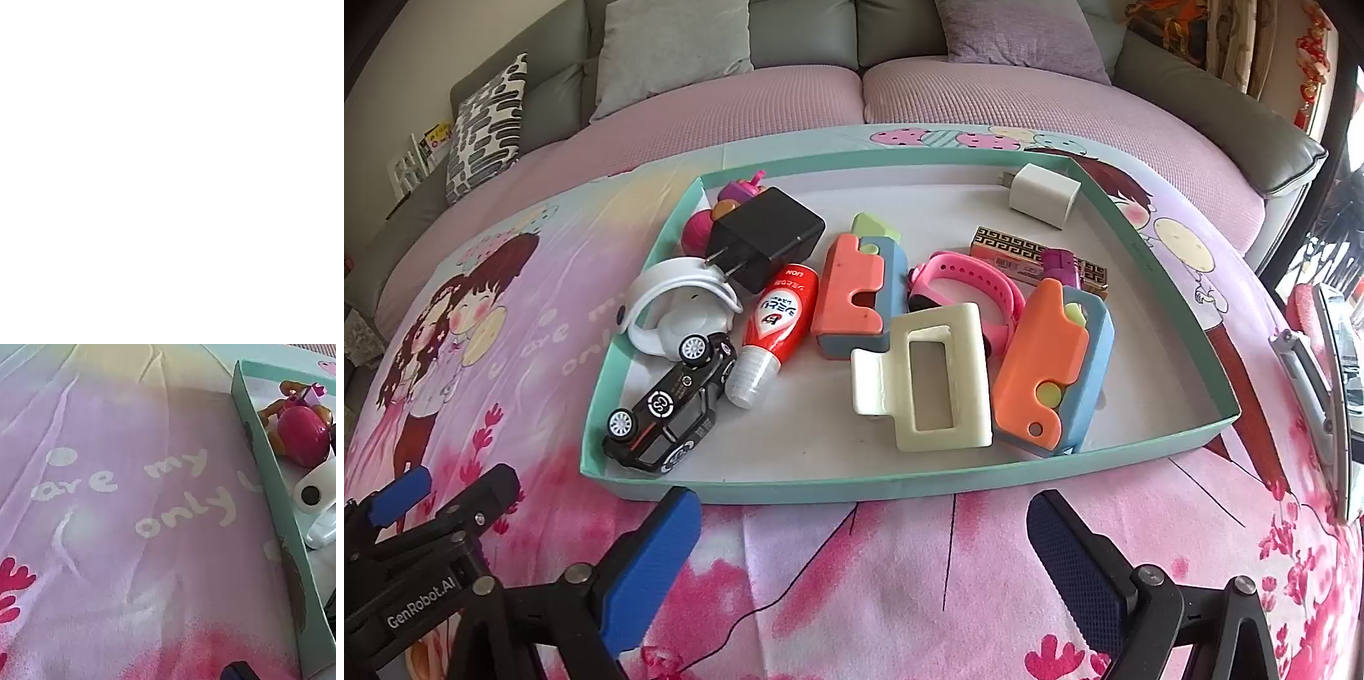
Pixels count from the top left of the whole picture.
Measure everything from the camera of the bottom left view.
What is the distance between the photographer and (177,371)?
305 millimetres

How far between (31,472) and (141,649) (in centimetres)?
12.0

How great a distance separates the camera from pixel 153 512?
0.20 meters

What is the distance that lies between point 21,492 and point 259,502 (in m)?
0.14

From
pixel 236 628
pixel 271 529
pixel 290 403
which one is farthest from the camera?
pixel 290 403

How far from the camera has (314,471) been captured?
0.17 metres

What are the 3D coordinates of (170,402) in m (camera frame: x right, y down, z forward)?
(0.005, -0.081, 0.271)

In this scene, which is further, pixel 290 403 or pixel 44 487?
pixel 290 403

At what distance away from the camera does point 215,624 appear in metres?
0.16

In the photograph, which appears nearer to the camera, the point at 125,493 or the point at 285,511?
the point at 285,511

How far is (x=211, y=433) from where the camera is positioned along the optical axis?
0.833 feet

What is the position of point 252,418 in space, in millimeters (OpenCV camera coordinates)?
(57, -61, 234)

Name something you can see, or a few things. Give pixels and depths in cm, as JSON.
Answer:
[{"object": "bedspread", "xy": [14, 509], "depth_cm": 18.5}]

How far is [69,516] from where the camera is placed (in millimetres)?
188

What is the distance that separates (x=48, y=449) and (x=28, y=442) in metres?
0.01

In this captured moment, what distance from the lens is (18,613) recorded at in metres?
0.15

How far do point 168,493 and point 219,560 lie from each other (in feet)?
0.16

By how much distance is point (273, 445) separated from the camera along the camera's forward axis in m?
0.24
